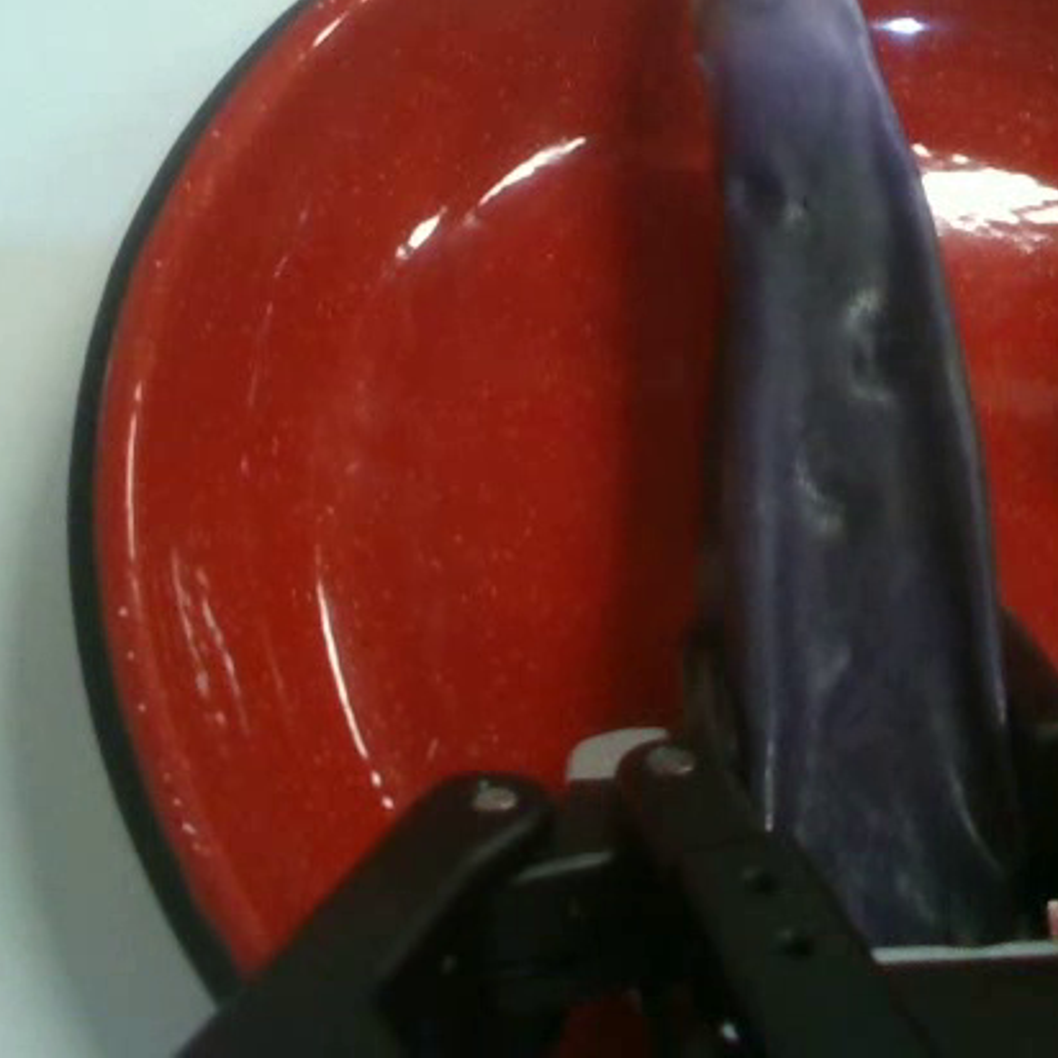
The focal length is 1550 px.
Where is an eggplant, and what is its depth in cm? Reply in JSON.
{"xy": [848, 442], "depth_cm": 19.1}
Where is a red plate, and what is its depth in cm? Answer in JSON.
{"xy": [358, 520], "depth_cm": 22.2}
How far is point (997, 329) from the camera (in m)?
0.250
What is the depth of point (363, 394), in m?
0.234
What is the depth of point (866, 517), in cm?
18.6
